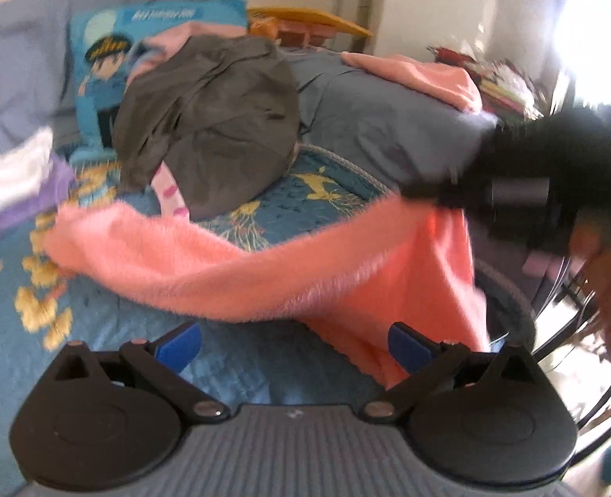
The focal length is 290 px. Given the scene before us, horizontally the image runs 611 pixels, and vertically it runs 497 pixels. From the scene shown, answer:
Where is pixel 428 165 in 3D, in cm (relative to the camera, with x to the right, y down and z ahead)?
(17.3, -11.6, 37.2)

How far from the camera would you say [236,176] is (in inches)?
14.79

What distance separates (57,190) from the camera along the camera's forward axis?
0.306m

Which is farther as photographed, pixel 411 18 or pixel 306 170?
pixel 411 18

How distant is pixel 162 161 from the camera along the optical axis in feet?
1.231

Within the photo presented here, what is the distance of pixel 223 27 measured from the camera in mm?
477

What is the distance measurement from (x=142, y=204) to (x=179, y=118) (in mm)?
157

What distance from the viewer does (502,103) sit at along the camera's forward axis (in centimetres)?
49.9

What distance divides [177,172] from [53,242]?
19.8 cm

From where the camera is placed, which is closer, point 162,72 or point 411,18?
point 162,72

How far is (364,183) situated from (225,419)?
0.462 metres

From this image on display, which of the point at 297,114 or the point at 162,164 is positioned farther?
the point at 297,114

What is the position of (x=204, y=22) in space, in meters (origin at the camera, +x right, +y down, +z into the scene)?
(-0.201, -0.468, 0.440)

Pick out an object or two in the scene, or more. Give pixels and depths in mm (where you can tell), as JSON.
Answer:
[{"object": "pink fluffy garment", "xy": [236, 267]}, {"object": "grey duvet", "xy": [377, 114], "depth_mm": 419}, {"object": "pink striped sock", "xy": [170, 192], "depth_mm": 355}, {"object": "blue patterned bedspread", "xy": [111, 341], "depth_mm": 205}, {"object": "cartoon pillow", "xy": [99, 74], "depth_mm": 373}]

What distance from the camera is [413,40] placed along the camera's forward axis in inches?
26.43

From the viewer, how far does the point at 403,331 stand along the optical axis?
11.8 centimetres

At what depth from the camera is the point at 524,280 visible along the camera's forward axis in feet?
1.007

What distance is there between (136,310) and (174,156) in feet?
0.796
